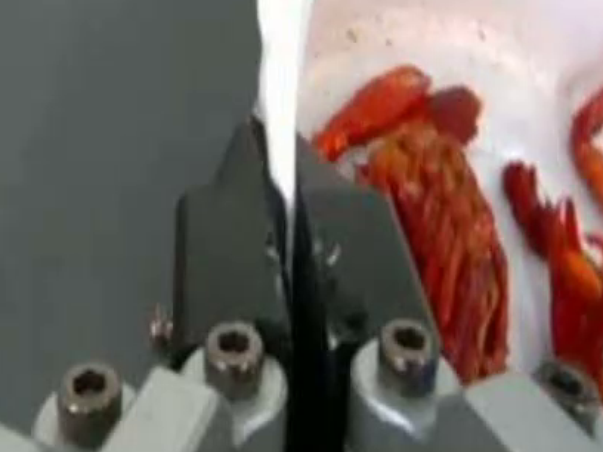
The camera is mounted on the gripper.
Seen from the camera, the surface at [352, 87] lies at a depth of 0.23 m.
Measured from the camera, the surface at [127, 185] is 0.22 m away.
The real-world distance between the surface at [204, 61] and the surface at [70, 133] is approximately 0.05 m.
For the surface at [39, 191] versus the surface at [185, 99], closer to the camera is the surface at [39, 191].
The direct distance between the surface at [127, 185] and the surface at [39, 191] works out to 0.03 m.
The straight-line distance between the surface at [352, 87] and the surface at [185, 99] is 0.06 m.
From where the picture was taken, the surface at [204, 61] is about 0.25 m away.
When the surface at [70, 133] and the surface at [28, 389] are compared by distance to the camera, the closer is the surface at [28, 389].
